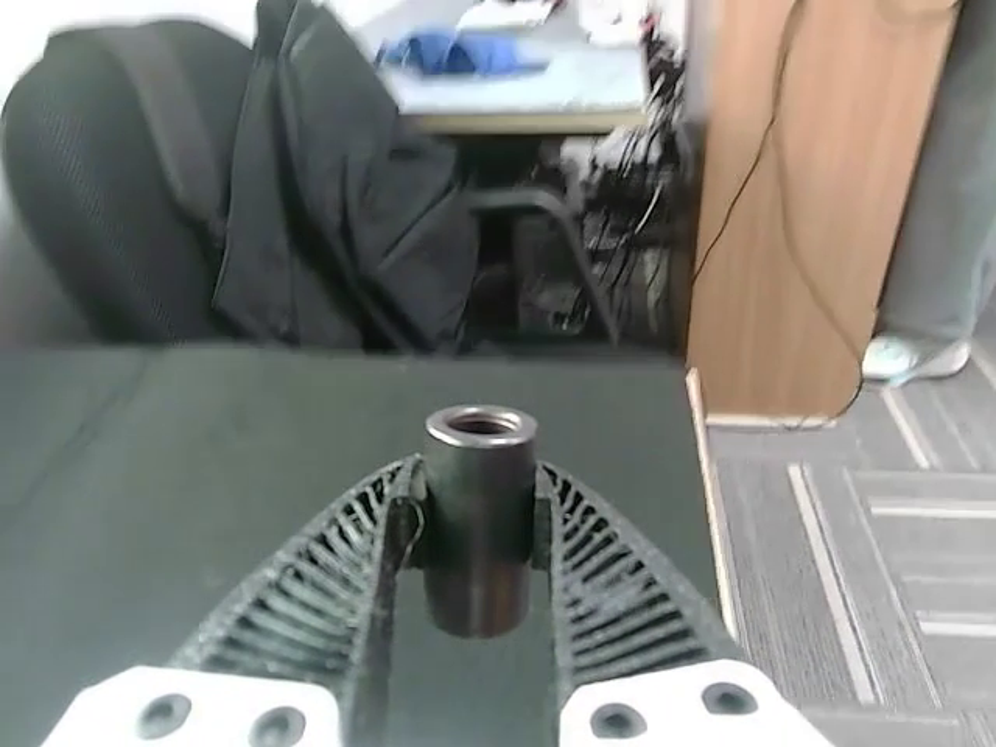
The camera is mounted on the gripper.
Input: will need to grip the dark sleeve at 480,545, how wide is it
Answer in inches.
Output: 0.7 in
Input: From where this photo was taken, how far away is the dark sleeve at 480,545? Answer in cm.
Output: 11.9 cm
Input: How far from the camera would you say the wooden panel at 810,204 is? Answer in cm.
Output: 97.9 cm
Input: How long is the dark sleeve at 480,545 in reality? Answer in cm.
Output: 4.1 cm
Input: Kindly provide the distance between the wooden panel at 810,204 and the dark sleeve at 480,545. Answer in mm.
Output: 999 mm
